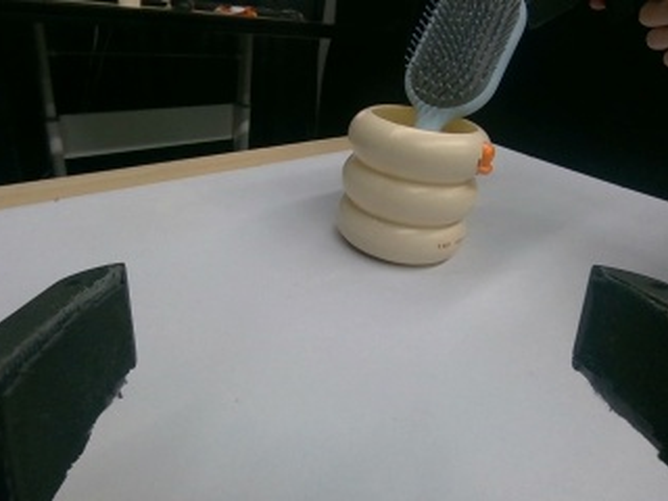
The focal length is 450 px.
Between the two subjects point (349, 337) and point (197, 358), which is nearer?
point (197, 358)

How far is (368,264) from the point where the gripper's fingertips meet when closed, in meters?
0.226

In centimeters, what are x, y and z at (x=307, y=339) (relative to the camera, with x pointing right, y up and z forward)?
(-1.5, -5.0, 25.7)

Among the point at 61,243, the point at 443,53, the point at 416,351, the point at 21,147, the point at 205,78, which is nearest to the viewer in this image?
the point at 416,351

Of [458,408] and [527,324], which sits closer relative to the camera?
[458,408]

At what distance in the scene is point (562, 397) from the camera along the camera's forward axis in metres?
0.248

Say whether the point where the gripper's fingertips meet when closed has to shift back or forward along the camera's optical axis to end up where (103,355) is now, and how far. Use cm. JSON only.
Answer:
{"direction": "back", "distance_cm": 3.8}

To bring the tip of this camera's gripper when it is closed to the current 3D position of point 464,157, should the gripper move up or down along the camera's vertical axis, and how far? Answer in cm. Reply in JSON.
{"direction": "up", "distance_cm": 6.8}

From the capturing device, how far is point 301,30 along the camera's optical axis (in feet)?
4.328

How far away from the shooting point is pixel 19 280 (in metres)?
0.259

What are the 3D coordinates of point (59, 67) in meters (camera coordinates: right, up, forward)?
(-0.913, 0.608, 1.455)

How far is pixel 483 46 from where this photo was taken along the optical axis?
0.330 metres

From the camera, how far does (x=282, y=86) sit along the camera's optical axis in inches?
81.85

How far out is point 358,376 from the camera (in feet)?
0.778

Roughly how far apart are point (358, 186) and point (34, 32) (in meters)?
1.395

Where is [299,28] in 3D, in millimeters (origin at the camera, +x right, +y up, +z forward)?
(-101, 648, 1312)

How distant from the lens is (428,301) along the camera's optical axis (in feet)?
1.010

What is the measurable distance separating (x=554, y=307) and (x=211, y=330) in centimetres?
23.6

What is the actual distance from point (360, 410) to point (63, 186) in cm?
36.8

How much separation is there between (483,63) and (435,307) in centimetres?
17.8

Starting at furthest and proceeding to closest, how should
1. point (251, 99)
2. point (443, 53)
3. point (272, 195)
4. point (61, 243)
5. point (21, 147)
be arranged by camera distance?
point (251, 99)
point (21, 147)
point (272, 195)
point (443, 53)
point (61, 243)

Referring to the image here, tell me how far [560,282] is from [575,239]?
103 millimetres

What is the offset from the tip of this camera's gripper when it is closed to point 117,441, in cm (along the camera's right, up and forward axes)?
(-9.3, -7.1, 6.8)

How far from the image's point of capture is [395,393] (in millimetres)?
231

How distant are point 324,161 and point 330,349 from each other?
31.7 centimetres

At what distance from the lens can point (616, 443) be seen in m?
0.227

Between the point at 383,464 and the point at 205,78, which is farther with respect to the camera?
the point at 205,78
